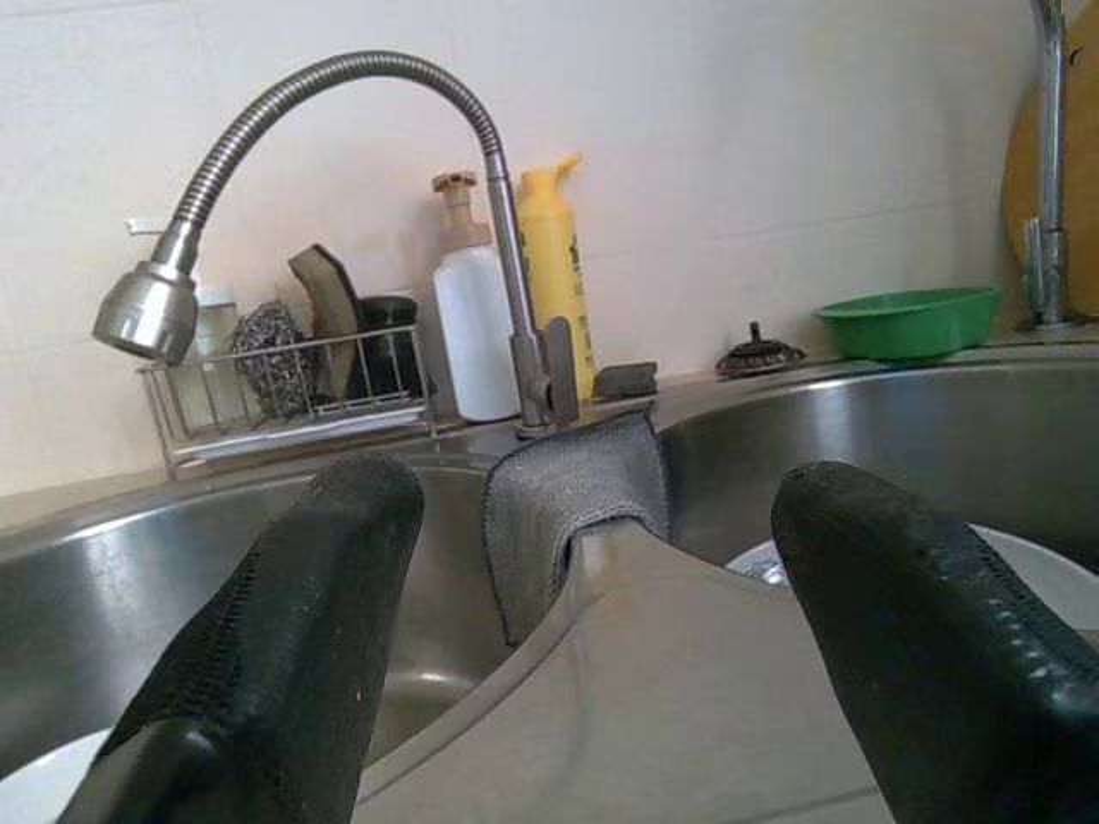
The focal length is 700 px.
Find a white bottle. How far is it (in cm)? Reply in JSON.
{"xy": [471, 296], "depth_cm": 53.8}
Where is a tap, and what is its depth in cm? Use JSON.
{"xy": [150, 309], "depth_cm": 33.0}
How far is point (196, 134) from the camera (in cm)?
55.3
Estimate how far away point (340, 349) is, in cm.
52.8
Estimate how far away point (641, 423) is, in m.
0.475
